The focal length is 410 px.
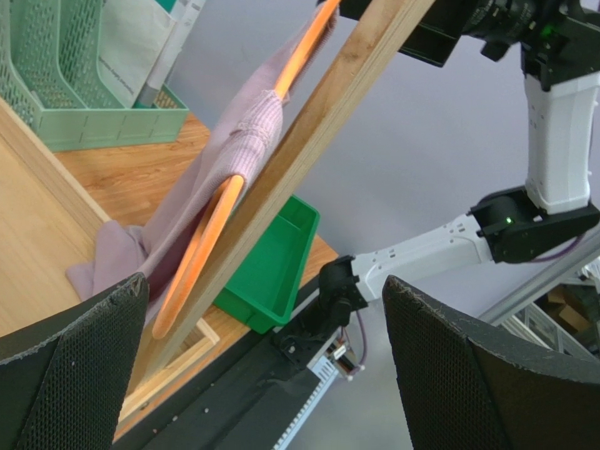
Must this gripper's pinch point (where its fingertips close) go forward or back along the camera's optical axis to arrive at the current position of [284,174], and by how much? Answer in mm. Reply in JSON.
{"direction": "forward", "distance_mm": 123}

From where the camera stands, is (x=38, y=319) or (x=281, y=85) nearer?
(x=281, y=85)

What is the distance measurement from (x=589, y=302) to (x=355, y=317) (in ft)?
12.189

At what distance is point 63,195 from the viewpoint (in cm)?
59.4

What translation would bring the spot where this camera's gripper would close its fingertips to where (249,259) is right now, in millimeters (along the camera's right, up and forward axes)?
(-86, -45, 626)

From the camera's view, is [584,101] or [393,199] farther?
[393,199]

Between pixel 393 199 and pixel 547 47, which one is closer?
pixel 547 47

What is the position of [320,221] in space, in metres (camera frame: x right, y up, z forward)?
(0.049, 0.008, 1.012)

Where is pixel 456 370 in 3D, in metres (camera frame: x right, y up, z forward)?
(0.035, -0.032, 0.092)

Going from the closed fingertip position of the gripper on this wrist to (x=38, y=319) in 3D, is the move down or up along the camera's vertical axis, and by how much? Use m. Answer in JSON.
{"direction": "down", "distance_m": 0.095}

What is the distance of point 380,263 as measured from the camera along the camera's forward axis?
621 mm

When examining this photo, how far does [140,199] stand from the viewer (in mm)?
722

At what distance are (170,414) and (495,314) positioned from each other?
26.80 inches

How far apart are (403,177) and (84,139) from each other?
2.121 feet

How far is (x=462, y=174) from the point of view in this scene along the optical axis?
0.846m

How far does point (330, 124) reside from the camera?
10.37 inches

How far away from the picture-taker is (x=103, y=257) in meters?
0.545

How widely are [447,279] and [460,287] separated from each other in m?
0.031

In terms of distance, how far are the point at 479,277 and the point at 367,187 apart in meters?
0.300

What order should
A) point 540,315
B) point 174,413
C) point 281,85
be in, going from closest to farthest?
point 281,85
point 174,413
point 540,315

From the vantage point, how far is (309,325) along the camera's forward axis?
692 millimetres

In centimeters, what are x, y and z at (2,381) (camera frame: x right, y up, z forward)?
(-4.9, -2.6, 6.3)

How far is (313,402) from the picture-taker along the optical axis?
0.621 metres

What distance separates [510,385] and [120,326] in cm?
10.0

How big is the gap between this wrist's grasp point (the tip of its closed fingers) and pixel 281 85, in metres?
0.103

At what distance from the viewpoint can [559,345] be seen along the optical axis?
2948 mm

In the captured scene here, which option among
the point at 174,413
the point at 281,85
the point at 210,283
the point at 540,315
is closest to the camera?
the point at 281,85
